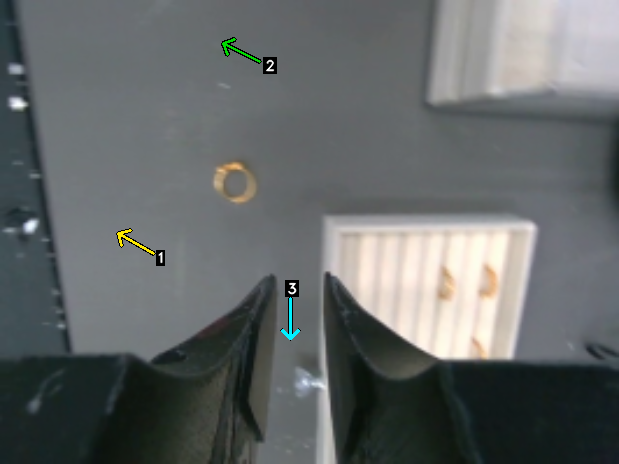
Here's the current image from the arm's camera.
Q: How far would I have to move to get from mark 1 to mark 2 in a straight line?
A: 5.0 inches
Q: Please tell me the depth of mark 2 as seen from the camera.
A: 8.3 inches
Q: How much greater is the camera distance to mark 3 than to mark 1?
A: 1.4 inches
